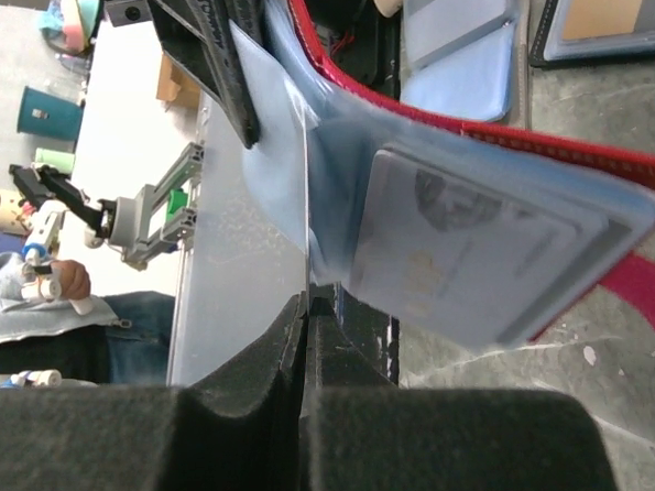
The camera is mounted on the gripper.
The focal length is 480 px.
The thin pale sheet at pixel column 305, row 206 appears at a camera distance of 0.145 metres.
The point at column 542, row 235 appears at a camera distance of 0.112 metres.
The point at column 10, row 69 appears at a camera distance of 2.443 metres.
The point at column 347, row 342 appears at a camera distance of 0.104 metres.
